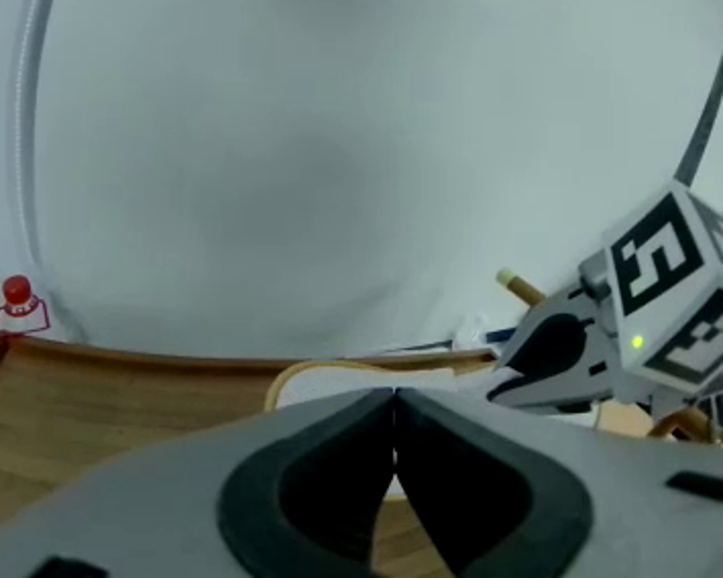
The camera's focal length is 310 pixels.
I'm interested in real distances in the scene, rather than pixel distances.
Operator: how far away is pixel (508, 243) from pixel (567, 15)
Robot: 0.487 metres
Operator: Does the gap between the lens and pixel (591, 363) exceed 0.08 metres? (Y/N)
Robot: Y
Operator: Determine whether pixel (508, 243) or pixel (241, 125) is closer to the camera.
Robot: pixel (241, 125)
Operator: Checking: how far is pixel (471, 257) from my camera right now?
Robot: 0.614 metres
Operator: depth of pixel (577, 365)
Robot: 0.175 metres
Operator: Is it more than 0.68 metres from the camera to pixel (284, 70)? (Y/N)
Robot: N
